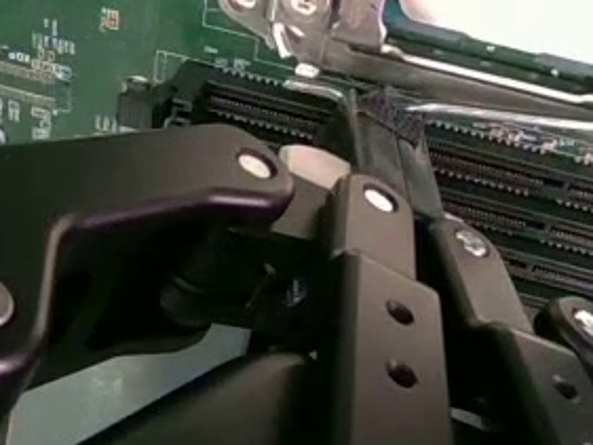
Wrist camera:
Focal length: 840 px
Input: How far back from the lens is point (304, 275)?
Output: 11.1 cm
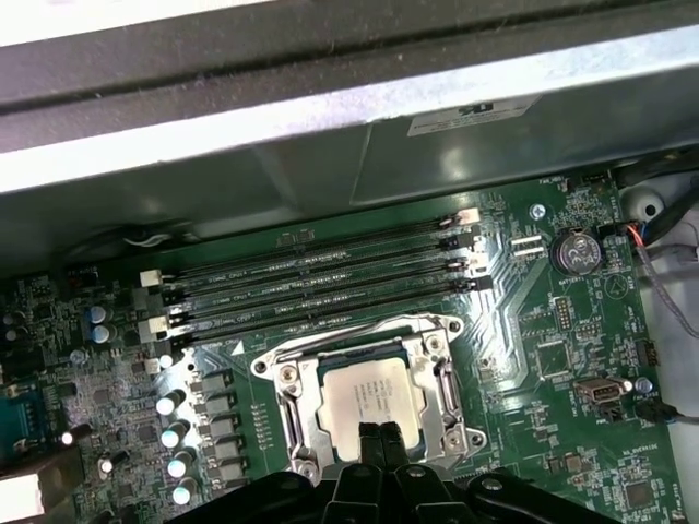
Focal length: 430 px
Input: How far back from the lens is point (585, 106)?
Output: 11.3 cm
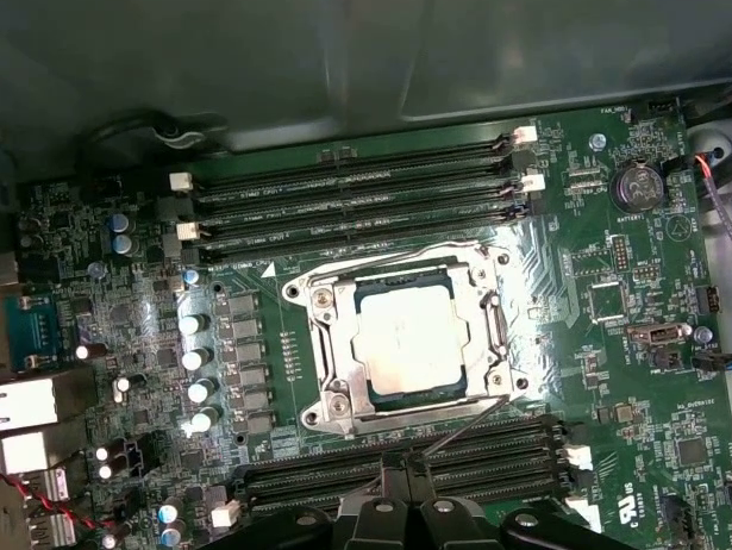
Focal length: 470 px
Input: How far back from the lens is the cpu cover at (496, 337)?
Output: 20.3 cm
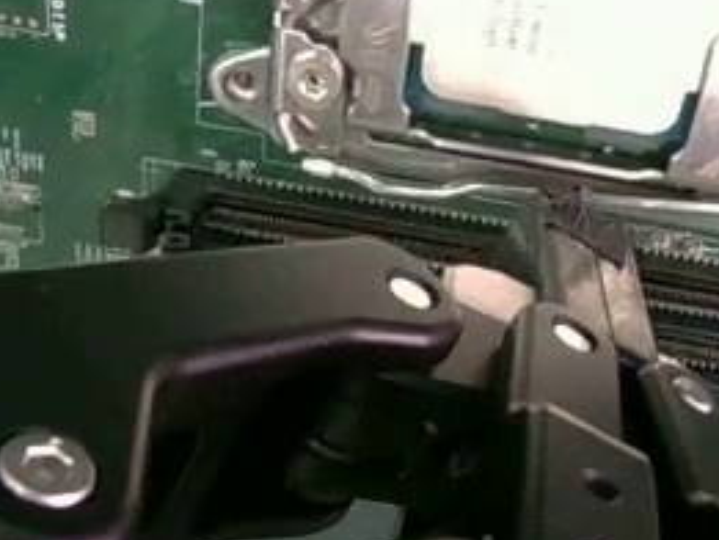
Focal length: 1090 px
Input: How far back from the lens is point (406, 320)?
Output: 10.8 cm
